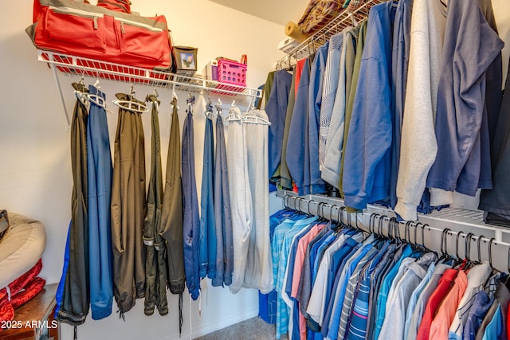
length the hanging shirt @ column 351, row 93 please
Use metres. Tell me briefly.
=> 0.7m or so.
what length is the gray pants @ column 154, row 228
Use metres. Tell me briefly.
=> Looks like 1.0m.
What's the span of the khaki pants @ column 127, row 209 along its longest direction? Use metres. Tell me briefly.
=> Roughly 1.0m.
What's the overall length of the hanging pants @ column 76, row 228? Use metres. Answer in a sentence.
=> That's around 1.0m.
Tell me the distance from the viewpoint to the khaki pants @ column 127, row 209. Use metres. Tell me briefly.
=> Close to 1.2m.
